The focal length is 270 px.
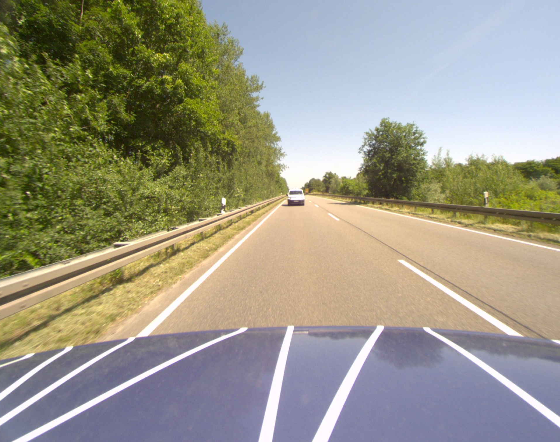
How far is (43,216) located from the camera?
19.9ft

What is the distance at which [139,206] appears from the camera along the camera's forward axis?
9.33 metres

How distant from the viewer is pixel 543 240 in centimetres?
722

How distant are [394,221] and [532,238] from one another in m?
5.70

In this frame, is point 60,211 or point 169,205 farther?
point 169,205

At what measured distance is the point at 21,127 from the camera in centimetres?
526

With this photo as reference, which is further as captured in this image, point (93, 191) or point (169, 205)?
point (169, 205)

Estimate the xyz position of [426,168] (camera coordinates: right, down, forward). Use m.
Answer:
(14.74, -5.27, 25.56)

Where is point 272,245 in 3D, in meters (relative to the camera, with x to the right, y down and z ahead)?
(-0.20, 0.74, 8.33)

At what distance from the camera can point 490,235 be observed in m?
8.63

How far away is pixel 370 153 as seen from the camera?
28.2m

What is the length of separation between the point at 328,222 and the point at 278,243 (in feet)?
17.8

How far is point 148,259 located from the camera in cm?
482

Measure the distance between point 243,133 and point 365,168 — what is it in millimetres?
13972

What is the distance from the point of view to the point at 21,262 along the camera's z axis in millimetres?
5136

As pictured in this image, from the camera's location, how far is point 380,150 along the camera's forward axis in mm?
26942

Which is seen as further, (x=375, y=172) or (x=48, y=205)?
(x=375, y=172)

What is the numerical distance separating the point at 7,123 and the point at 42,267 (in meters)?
2.90

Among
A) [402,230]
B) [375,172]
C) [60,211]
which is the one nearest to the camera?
[60,211]

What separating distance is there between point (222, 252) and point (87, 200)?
4100 millimetres

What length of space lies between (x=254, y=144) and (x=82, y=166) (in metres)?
19.3

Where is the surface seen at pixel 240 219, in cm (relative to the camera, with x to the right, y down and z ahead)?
(-209, -11, 1437)

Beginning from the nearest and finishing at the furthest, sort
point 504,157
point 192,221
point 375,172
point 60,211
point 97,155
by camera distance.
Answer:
point 60,211 → point 97,155 → point 192,221 → point 375,172 → point 504,157
